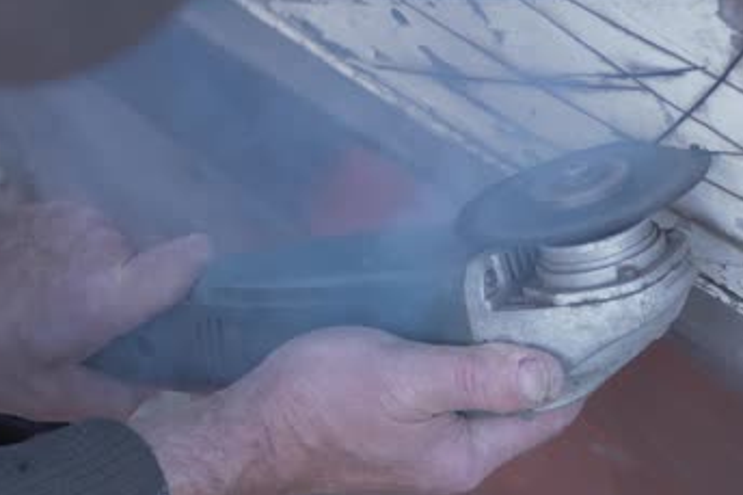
Q1. Compare the depth of the spot at pixel (623, 72) and the spot at pixel (160, 5); which is closer to the camera?
A1. the spot at pixel (623, 72)

Q2. what is distance between the grinder cutting disc at (582, 195) and the spot at pixel (443, 433)
A2. 16.4 cm

Q3. Give me the range from the camera to the grinder cutting disc at (582, 195).
A3. 97.0 cm

